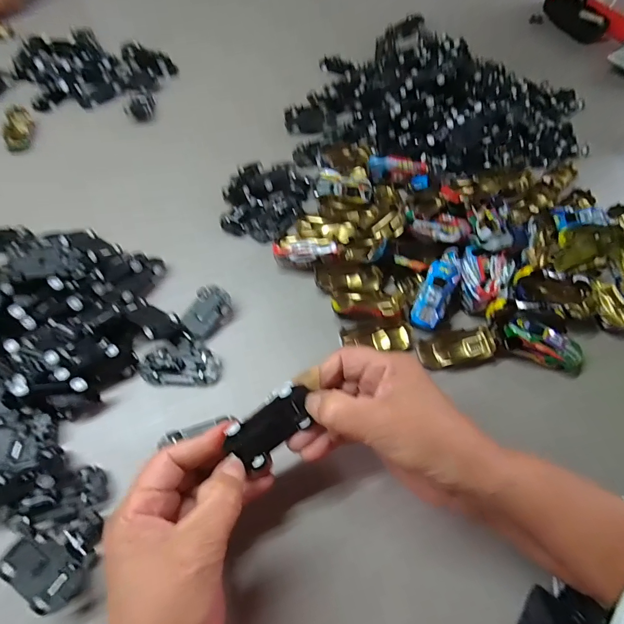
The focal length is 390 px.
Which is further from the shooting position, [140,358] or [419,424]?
[140,358]

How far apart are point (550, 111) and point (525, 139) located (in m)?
0.085

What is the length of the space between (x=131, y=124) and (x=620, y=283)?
59.8cm

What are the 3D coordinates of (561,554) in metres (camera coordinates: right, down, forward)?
(0.139, 0.135, 0.218)

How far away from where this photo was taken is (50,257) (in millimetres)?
359

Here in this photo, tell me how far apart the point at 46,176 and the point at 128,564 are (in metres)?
0.460

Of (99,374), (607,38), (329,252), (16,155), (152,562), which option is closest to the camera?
(152,562)

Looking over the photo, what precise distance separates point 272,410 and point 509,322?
229mm

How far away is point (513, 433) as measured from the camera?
34.5cm

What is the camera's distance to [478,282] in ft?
1.161

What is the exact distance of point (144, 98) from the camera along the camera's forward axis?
1.726 ft

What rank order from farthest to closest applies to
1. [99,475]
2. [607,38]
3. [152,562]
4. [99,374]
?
1. [607,38]
2. [99,374]
3. [99,475]
4. [152,562]

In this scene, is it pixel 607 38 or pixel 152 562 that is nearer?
pixel 152 562

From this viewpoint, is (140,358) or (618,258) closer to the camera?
(140,358)

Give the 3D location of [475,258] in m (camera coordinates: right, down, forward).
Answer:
(0.154, -0.050, 0.368)

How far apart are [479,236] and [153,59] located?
51.1 cm

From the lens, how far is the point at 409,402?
22.5 centimetres

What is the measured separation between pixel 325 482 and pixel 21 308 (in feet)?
0.960

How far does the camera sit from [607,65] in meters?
0.578

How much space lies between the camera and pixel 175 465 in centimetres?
23.2

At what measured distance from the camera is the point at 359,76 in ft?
1.760

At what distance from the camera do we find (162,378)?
1.086 ft

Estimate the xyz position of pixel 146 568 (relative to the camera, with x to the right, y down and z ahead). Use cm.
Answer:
(-8.3, 12.9, 19.6)
